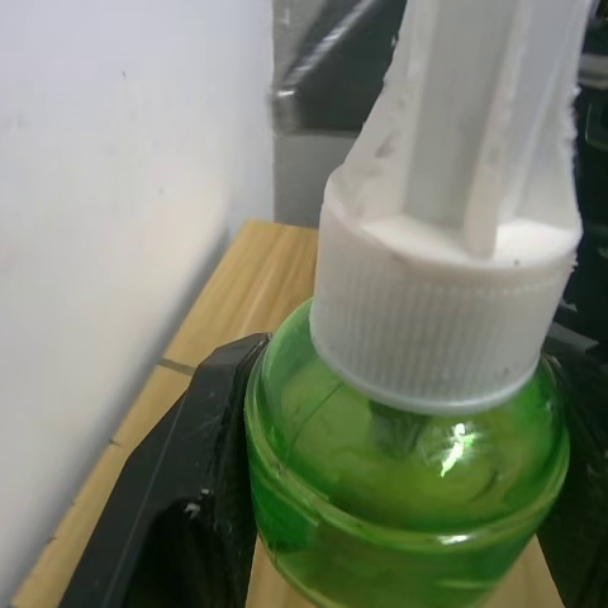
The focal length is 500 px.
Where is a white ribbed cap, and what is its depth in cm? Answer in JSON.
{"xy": [450, 227], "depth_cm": 5.5}
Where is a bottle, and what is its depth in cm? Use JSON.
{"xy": [408, 433], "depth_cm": 5.8}
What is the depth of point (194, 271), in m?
0.436
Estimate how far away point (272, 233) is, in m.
0.545
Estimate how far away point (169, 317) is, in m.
0.397
